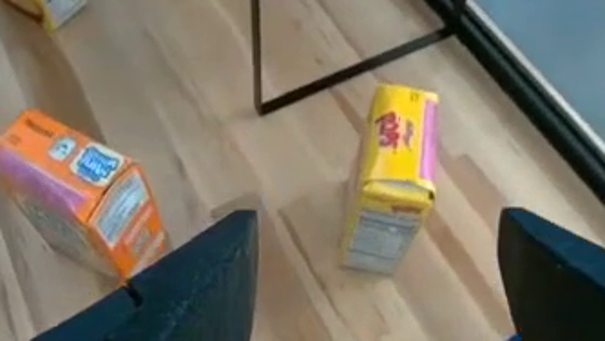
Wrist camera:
The point at [9, 331] is how far from the camera in cm? Digits only.

39.0

Could you estimate how far the point at [189, 263] is from the camera in cm? Digits only.

8.4

From the camera's point of view, is the point at [227, 187] more than 30 cm away? (yes/no)

Yes.

Compare the point at [200, 156] with the point at [191, 262]: which one is closer to the camera?

point at [191, 262]

Does the point at [62, 302] appear deeper in the image than the point at [477, 116]? (yes/no)

No.

Report the point-to-point distance between the point at [200, 156] and the point at [191, 262]. (in cm) Digits only.

38.3

